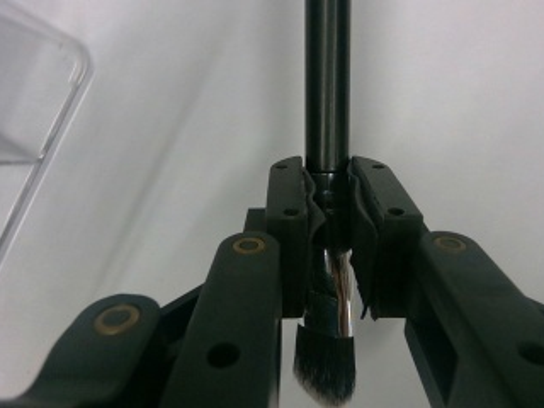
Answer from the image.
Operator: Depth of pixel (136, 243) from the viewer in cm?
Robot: roughly 13.9 centimetres
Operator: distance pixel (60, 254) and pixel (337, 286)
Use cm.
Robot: roughly 10.7 centimetres
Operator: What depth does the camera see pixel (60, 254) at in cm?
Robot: roughly 14.3 centimetres
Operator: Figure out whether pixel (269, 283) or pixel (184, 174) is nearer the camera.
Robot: pixel (269, 283)
